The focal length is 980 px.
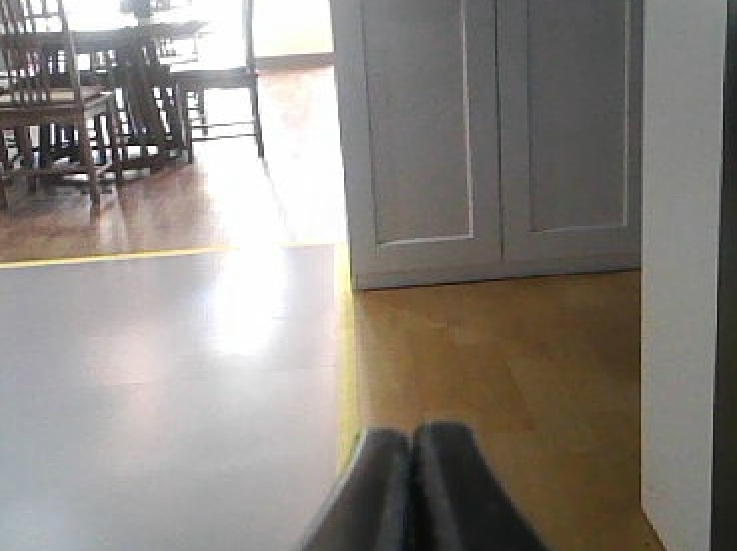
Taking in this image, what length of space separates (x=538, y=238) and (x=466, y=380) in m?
0.681

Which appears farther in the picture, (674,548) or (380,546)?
(674,548)

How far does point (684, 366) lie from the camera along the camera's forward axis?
141.5cm

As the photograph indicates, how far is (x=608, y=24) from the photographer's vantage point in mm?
2596

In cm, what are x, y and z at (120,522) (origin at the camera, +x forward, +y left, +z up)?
(186.3, 46.0, -46.0)

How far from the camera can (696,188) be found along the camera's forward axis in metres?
1.299

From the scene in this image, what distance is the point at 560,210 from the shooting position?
2.760 m

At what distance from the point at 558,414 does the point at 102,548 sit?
3.072 ft

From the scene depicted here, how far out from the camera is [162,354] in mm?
2557

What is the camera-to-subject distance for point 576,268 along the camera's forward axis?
281.1 cm

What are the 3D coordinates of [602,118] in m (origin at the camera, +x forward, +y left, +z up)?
(2.686, -0.648, 0.435)

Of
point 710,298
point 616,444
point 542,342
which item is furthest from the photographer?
point 542,342

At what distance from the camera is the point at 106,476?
2.021 m

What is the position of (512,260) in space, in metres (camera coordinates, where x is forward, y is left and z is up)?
(2.797, -0.412, 0.042)

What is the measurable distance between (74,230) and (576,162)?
6.444ft

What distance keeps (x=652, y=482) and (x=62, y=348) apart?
64.83 inches

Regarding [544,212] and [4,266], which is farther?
[4,266]

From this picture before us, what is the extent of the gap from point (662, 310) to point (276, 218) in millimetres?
2270

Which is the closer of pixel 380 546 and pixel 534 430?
pixel 380 546

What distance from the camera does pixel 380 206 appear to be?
2742 mm

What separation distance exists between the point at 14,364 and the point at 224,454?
2.678 ft

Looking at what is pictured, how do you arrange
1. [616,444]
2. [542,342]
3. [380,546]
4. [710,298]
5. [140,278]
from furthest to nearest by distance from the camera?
1. [140,278]
2. [542,342]
3. [616,444]
4. [710,298]
5. [380,546]

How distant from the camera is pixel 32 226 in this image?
3.840 metres
